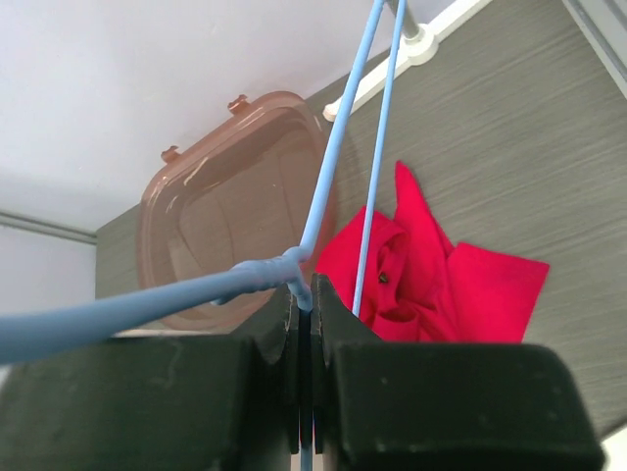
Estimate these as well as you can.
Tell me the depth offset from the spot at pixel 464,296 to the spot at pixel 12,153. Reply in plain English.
It's 22.8 cm deeper.
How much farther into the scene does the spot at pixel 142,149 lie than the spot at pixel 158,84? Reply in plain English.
Close to 13.7 cm.
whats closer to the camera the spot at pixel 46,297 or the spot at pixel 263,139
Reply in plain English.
I'd say the spot at pixel 263,139.
